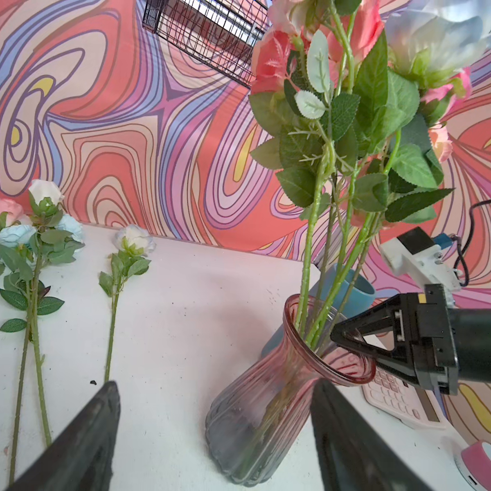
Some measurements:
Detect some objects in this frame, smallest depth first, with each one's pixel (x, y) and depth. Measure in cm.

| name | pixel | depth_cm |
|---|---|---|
| pink artificial rose | [368, 25] | 22.6 |
| pink artificial rose | [440, 93] | 25.4 |
| pink artificial rose | [270, 54] | 27.0 |
| pink artificial rose | [442, 146] | 29.4 |
| white artificial rose | [39, 190] | 47.7 |
| light blue artificial rose | [68, 223] | 48.7 |
| black wire basket | [222, 35] | 53.8 |
| pink calculator | [416, 408] | 54.1 |
| white artificial rose | [134, 239] | 56.4 |

